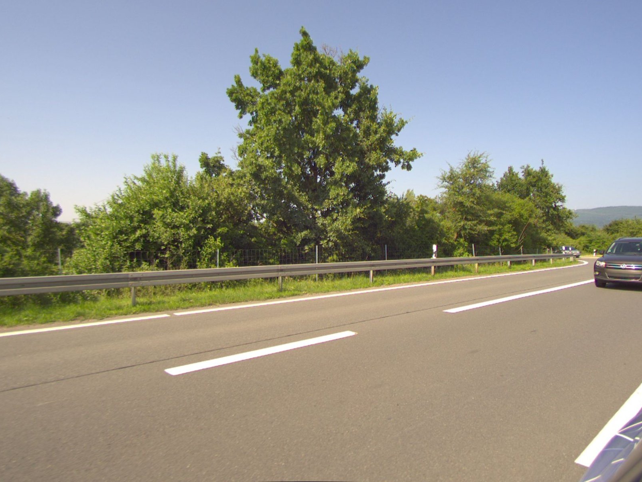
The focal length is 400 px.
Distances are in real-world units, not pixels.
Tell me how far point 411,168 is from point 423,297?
712 cm

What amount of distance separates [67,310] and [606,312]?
36.1 feet

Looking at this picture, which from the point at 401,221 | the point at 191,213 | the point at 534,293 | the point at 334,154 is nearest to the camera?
the point at 534,293

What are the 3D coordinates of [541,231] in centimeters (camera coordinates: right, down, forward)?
(1927, -83, 3543)

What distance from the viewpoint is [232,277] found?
33.1 feet

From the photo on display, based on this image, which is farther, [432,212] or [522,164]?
[522,164]

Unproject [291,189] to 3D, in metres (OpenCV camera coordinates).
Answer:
(-1.12, -1.87, 14.99)

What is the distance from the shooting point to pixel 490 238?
26169 mm

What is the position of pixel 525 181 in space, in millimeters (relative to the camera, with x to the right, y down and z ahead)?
(20578, -5774, 40711)

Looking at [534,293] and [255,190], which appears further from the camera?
[255,190]

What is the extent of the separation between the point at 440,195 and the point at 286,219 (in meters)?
16.1

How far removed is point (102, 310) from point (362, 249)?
12.1 meters

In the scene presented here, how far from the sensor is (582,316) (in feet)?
26.4

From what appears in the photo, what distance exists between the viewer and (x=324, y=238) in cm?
1559

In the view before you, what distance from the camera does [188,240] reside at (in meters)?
11.9

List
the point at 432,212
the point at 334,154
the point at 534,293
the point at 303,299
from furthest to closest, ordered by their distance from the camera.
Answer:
the point at 432,212 → the point at 334,154 → the point at 534,293 → the point at 303,299

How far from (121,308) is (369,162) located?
1073 centimetres

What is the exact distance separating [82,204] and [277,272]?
6937 mm

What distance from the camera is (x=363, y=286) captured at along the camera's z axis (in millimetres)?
13082

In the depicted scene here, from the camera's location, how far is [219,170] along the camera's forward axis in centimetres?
1492

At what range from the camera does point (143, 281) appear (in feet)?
28.2

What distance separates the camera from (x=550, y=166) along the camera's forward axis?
4319cm
